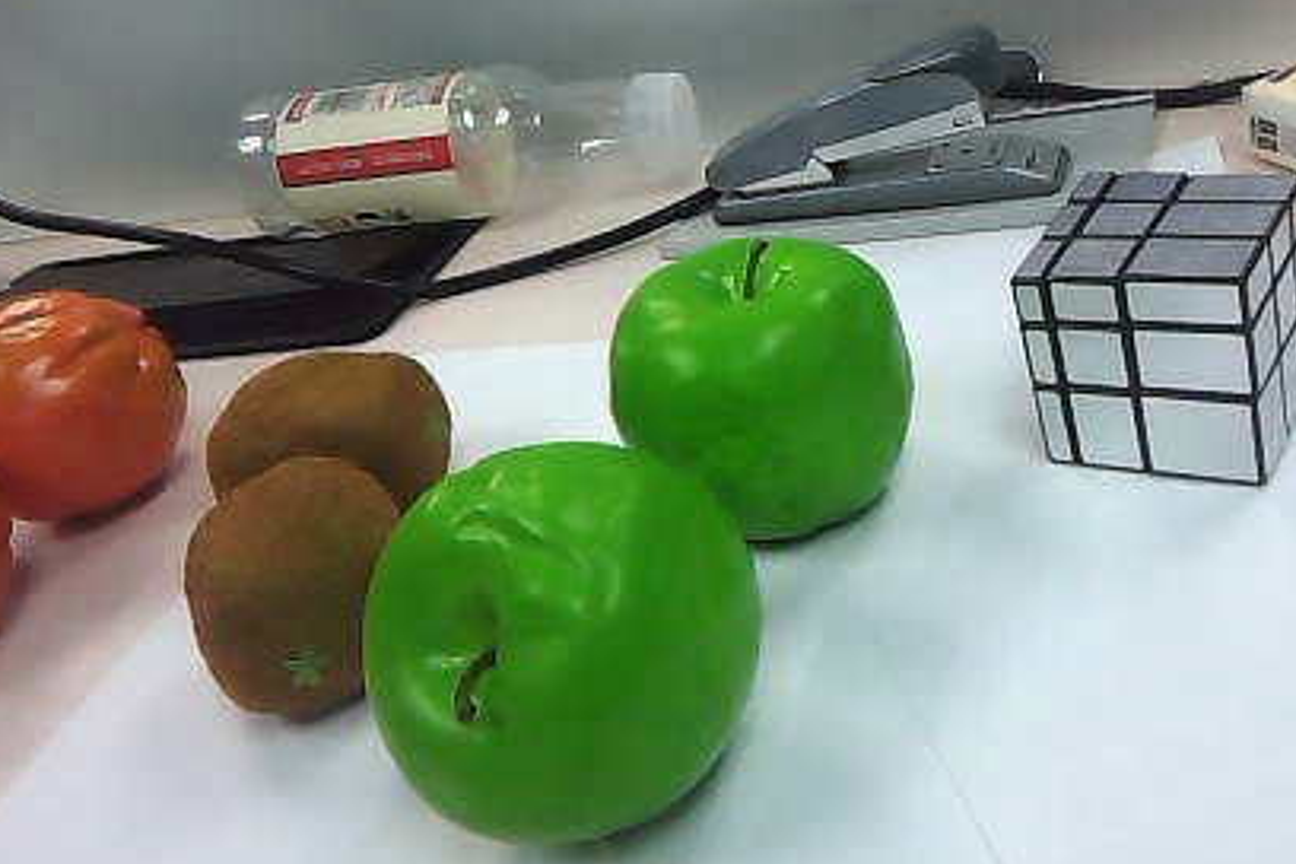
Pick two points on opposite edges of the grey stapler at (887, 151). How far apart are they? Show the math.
Physical span ≈ 5.2 cm
Endpoints: (878, 66), (894, 208)
Apparent span = sqrt((894 - 878)^2 + (208 - 66)^2) = 143 px
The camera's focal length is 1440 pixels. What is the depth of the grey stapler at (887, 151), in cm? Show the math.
Distance = focal length * physical span / apparent span = 1440 * 5.2 / 143 = 52.4 cm
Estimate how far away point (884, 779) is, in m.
0.301
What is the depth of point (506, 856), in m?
0.309
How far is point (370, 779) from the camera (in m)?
0.342
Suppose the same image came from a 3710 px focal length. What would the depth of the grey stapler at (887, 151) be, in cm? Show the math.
Distance = focal length * physical span / apparent span = 3710 * 5.2 / 143 = 134.9 cm
